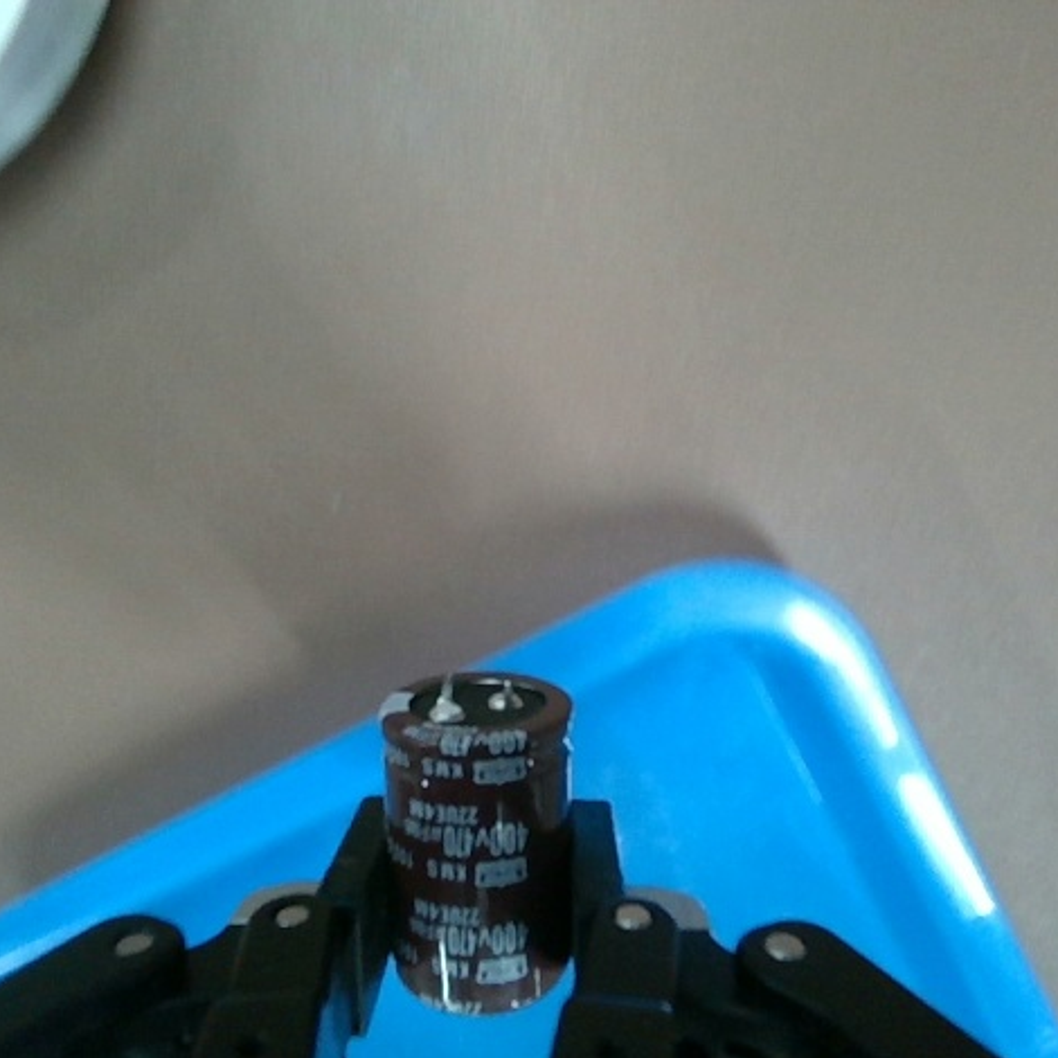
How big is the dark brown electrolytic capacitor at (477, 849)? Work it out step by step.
Actual span ≈ 5.1 cm
Edges: (477, 674), (477, 1014)
Span in the image = 1014 - 674 = 340 px
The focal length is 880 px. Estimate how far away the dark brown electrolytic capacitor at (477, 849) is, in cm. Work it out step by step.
Depth = focal length * actual span / span in the image = 880 * 5.1 / 340 = 13.2 cm
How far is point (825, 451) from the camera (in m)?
0.203
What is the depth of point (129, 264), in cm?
20.1
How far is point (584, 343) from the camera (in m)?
0.201
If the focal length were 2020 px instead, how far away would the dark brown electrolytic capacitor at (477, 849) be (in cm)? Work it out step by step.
Depth = focal length * actual span / span in the image = 2020 * 5.1 / 340 = 30.3 cm
